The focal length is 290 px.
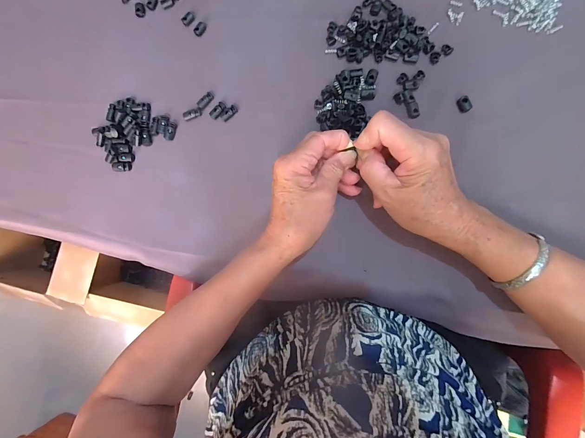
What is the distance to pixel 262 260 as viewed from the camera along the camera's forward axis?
26.0cm

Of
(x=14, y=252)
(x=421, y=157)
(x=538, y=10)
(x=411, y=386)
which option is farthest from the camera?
(x=14, y=252)

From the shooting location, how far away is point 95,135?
1.134ft

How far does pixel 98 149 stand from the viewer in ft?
1.132

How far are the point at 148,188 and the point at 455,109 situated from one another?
35.4 centimetres

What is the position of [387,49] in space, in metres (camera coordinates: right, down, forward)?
(0.105, -0.187, 0.316)

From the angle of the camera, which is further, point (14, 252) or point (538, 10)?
point (14, 252)

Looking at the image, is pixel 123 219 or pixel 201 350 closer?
pixel 201 350

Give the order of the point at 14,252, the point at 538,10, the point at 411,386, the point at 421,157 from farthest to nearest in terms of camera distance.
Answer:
the point at 14,252, the point at 538,10, the point at 411,386, the point at 421,157

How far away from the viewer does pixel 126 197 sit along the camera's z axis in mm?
340

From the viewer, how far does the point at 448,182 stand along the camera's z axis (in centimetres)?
23.2

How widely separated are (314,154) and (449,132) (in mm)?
157

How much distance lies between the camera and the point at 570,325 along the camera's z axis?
0.229 metres

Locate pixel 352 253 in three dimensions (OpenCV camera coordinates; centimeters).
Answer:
(6.4, 3.7, 30.4)

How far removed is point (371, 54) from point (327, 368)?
333mm

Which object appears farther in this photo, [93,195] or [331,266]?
[93,195]

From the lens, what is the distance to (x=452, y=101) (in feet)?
0.998

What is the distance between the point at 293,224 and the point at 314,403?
145 mm

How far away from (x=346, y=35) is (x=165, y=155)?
25.0cm

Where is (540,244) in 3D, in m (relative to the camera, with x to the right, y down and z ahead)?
(0.204, 0.021, 0.236)

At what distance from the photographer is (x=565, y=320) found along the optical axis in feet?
0.757

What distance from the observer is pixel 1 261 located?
31.65 inches

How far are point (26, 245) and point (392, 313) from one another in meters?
1.065
